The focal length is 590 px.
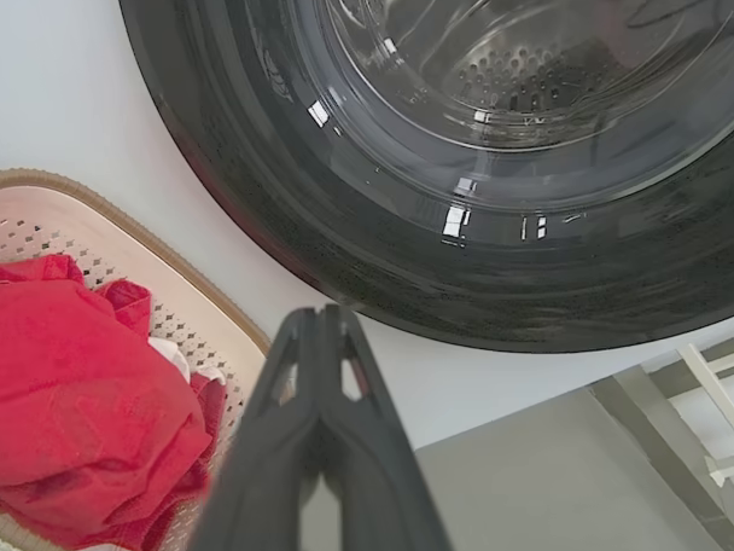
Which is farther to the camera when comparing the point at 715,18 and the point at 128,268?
the point at 128,268

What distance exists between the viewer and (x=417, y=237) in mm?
387

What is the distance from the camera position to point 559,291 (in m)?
0.39

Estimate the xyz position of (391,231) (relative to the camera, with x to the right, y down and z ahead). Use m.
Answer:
(0.016, -0.029, 0.384)

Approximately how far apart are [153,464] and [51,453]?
0.06 m

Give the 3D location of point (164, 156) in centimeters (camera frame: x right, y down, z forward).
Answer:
(-14.5, -8.5, 40.8)

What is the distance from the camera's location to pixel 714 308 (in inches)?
14.24

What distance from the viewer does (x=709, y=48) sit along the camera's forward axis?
31.0cm

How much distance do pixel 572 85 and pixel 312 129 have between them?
0.520 feet

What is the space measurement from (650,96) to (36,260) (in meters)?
0.42

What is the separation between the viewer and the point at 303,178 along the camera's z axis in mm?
367

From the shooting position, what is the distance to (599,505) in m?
1.17

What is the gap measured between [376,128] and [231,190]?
4.06 inches

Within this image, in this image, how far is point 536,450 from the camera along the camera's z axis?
107.0cm

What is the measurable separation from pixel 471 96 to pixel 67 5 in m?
0.27

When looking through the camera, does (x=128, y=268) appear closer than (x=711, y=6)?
No

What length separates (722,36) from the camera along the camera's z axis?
1.000ft

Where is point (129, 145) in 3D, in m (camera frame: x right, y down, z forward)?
(-0.171, -0.093, 0.408)

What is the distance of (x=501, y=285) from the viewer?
0.39 meters

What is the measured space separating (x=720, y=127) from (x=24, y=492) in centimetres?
44.2
